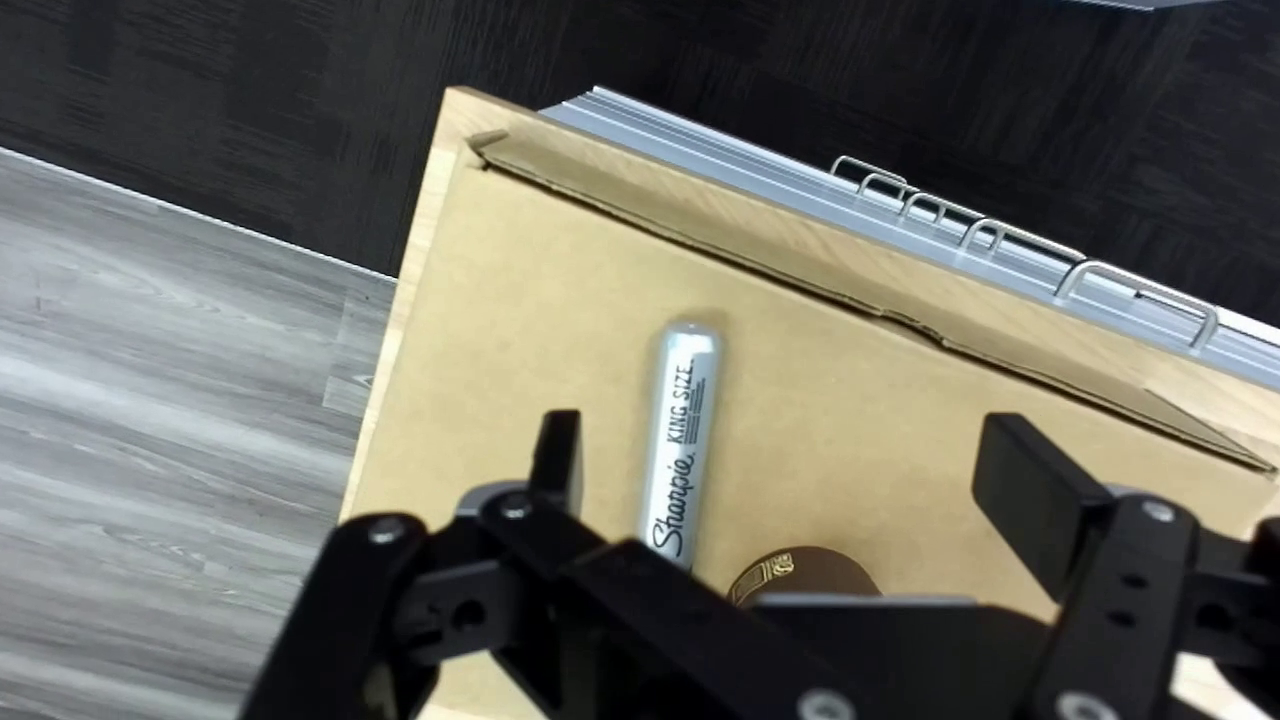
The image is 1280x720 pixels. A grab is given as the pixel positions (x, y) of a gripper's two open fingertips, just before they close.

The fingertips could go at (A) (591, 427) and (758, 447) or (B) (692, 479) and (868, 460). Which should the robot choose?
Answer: A

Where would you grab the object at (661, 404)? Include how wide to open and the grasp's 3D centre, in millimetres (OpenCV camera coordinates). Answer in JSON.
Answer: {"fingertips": [[615, 431], [735, 440]], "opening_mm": 43, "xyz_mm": [11, 26, 257]}

